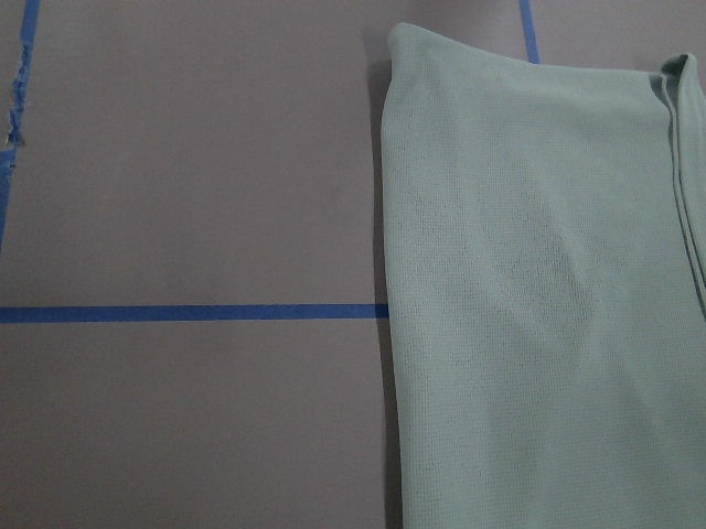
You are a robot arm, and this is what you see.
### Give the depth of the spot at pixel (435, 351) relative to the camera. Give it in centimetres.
34.6

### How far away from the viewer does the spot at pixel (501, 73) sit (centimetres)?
42.1

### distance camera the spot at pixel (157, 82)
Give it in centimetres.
37.5

